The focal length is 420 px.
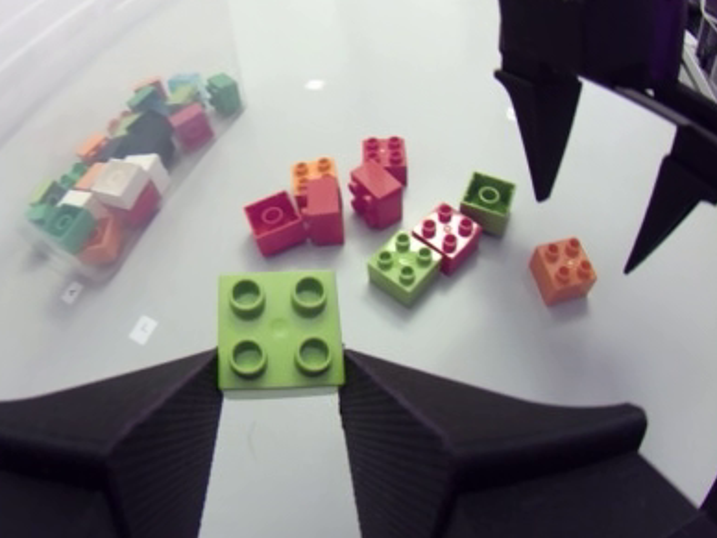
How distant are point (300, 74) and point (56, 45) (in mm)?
283

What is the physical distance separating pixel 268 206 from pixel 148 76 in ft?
0.416

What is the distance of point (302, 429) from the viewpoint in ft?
0.678

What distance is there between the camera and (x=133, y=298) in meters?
0.261

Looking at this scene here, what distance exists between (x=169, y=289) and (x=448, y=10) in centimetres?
48.7

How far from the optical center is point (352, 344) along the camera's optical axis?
23.3cm

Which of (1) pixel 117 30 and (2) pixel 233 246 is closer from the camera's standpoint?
(1) pixel 117 30

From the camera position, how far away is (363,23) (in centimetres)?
46.8

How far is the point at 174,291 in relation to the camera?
10.32 inches

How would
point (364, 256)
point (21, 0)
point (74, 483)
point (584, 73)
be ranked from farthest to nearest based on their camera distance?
point (21, 0)
point (364, 256)
point (584, 73)
point (74, 483)

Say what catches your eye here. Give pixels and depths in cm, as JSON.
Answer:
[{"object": "four-stud lime brick", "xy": [278, 328], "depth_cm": 10.0}]

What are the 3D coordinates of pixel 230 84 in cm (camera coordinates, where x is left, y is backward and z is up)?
(11.2, -33.9, 16.8)

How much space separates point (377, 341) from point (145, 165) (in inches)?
8.15

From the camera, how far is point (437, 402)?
65 millimetres

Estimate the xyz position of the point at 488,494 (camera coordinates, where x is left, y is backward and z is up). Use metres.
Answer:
(-0.017, -0.045, -0.028)

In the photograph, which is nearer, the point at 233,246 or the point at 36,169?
the point at 36,169

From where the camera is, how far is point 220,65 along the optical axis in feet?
1.037

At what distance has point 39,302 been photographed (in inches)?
10.43
